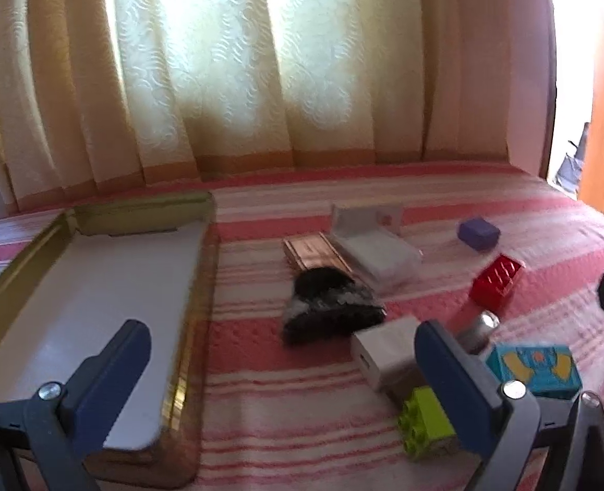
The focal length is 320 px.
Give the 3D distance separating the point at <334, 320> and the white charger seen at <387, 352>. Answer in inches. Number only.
1.7
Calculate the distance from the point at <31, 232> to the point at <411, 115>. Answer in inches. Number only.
27.1
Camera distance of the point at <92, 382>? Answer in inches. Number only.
2.6
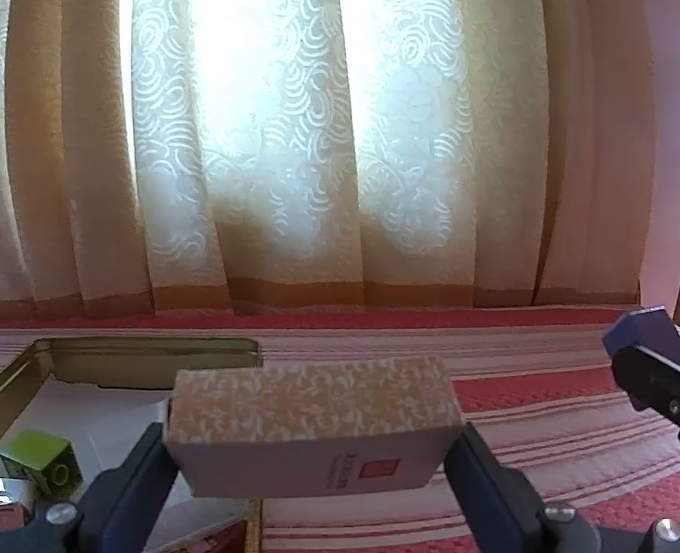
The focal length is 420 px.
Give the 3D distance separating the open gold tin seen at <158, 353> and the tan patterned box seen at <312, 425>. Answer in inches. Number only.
9.7
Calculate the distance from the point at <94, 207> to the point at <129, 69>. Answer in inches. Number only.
6.4
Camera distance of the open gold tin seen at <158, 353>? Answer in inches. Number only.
11.8
